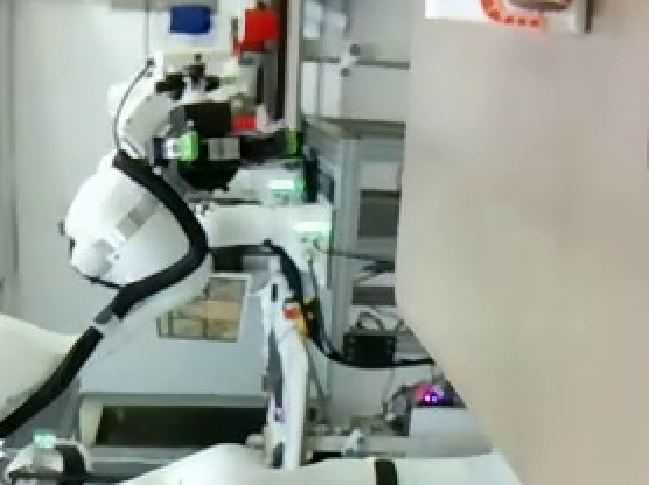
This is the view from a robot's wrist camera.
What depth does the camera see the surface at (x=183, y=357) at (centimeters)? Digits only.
447.8
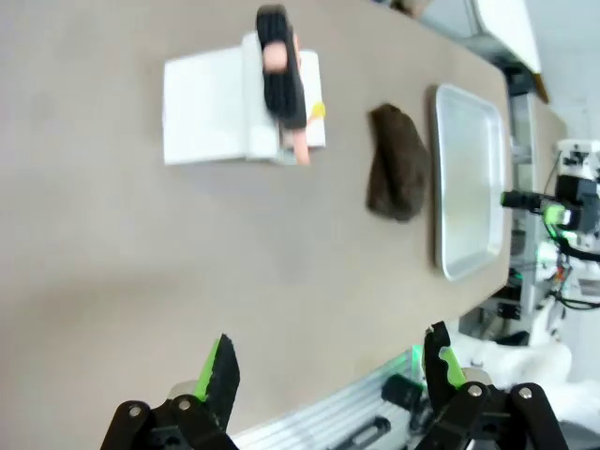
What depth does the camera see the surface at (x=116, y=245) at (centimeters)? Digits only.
28.4
